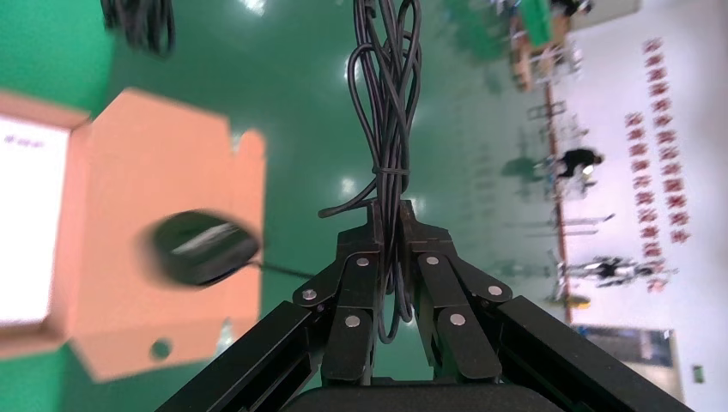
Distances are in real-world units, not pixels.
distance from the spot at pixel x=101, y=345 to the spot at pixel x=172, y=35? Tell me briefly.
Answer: Roughly 0.397 metres.
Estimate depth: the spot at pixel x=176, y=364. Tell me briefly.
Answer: 0.462 metres.
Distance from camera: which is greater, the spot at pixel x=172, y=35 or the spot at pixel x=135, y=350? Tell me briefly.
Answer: It's the spot at pixel x=172, y=35.
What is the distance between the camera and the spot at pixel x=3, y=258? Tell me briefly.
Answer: Its depth is about 0.348 metres.
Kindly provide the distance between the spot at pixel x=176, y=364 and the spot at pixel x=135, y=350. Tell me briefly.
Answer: Around 0.056 metres.
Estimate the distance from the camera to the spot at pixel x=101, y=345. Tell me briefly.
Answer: Somewhere near 0.399 metres.
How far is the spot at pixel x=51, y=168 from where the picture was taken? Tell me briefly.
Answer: About 0.383 metres from the camera.
